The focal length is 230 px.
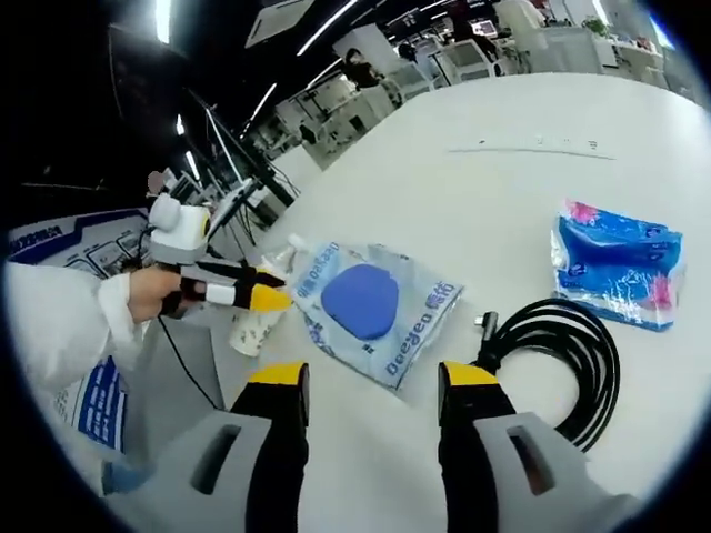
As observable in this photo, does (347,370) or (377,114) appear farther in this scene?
(377,114)

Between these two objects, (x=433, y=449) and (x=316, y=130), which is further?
(x=316, y=130)

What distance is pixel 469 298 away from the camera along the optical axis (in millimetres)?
189

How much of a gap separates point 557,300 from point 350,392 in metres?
0.188

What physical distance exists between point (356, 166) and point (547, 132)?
1.501ft

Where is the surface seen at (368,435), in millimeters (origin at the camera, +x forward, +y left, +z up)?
(152, -1, -145)

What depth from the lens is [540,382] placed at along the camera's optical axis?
4.36 inches

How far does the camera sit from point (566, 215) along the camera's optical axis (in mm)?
138

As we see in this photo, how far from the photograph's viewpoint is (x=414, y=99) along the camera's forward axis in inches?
32.80

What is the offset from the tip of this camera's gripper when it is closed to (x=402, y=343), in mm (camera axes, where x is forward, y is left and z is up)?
(52, -17, -13)

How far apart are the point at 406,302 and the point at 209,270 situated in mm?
235

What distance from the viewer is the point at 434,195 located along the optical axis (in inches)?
12.21

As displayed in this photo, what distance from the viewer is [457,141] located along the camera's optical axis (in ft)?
1.250

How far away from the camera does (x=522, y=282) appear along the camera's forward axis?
0.166 metres

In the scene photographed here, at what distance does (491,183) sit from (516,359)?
21.9 centimetres

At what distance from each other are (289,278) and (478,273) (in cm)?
29.5

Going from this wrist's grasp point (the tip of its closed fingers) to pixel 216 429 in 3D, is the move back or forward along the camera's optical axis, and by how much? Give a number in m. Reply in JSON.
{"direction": "back", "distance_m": 0.082}

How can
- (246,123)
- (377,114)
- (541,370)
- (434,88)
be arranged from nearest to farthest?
1. (541,370)
2. (434,88)
3. (377,114)
4. (246,123)

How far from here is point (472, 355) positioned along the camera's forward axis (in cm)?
15.5

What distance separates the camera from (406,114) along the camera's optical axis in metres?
0.700

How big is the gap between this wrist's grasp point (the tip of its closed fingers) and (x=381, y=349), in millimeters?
71

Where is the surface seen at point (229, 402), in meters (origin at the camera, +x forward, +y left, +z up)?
(0.262, 0.210, -0.218)

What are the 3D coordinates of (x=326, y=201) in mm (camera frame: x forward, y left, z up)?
(521, 94, 133)

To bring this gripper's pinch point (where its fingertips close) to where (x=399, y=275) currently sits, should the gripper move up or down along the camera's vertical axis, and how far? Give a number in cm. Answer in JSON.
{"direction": "up", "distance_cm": 3.9}

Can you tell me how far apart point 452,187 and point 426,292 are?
0.591ft

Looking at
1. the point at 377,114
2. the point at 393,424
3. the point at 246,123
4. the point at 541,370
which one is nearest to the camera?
the point at 541,370

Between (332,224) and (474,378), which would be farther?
(332,224)
